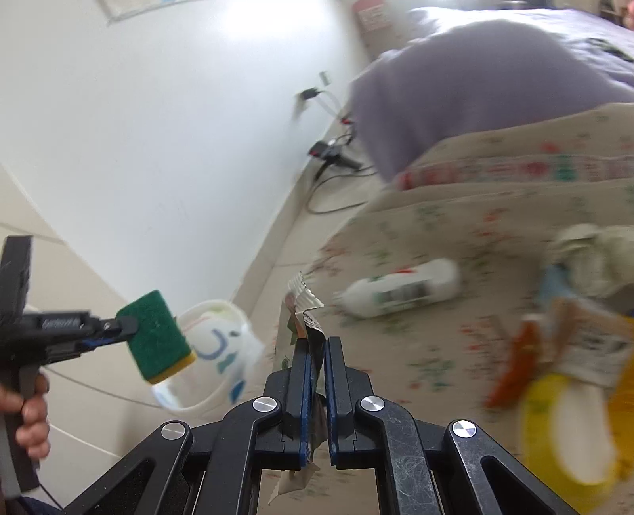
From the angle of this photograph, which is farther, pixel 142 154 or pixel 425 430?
pixel 142 154

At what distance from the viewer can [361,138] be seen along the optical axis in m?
0.223

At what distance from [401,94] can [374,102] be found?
0.027m

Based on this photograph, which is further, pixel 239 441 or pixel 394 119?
pixel 394 119

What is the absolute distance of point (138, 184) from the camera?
505mm

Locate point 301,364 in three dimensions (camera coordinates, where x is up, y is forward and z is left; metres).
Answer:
(-0.038, 0.093, 0.006)

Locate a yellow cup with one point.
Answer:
(566, 428)

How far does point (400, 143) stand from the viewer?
202 millimetres

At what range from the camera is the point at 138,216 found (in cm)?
50.8

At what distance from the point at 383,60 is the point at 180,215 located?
0.625 meters

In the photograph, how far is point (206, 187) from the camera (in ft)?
2.267

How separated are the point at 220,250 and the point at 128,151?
40.1 centimetres

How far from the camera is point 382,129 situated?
20.3cm

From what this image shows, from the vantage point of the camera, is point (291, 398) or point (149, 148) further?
point (149, 148)

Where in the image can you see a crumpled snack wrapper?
(303, 305)

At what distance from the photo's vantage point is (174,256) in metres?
0.601

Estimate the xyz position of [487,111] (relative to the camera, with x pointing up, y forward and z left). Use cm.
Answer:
(11.3, 13.4, -12.5)

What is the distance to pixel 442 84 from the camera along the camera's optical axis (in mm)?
146

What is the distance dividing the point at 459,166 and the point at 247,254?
75.5cm
